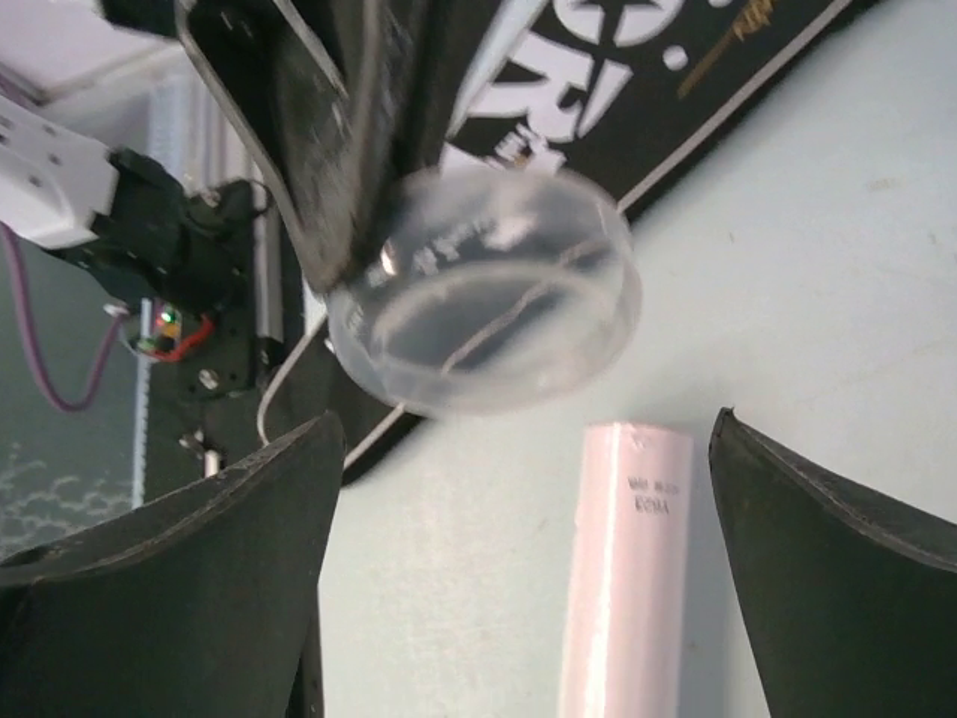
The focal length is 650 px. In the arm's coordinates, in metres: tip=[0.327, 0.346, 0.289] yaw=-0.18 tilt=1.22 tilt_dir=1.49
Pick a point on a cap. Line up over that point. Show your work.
Cap: at (492, 290)
Spot straight below the gripper: (524, 432)
Gap right in the picture ≈ 0.007 m, ignoring height (the point only appears left of the landing spot because of the viewpoint)
Gap up in the picture ≈ 0.014 m
Picture right, in the arm's axes = (cos(yaw), sin(yaw)) = (cos(-0.18), sin(-0.18)) = (0.984, -0.179)
Picture up, in the arm's axes = (-sin(yaw), cos(yaw)) = (0.179, 0.984)
Move = gap right * picture right + gap up * picture up = 0.007 * (0.984, -0.179) + 0.014 * (0.179, 0.984) = (0.009, 0.013) m
Goal = tip + move = (0.327, 0.346) + (0.009, 0.013) = (0.336, 0.359) m
Length of the move = sqrt(0.009^2 + 0.013^2) = 0.016 m
Already lined up (within 0.02 m)? 0.016 < 0.02, so yes
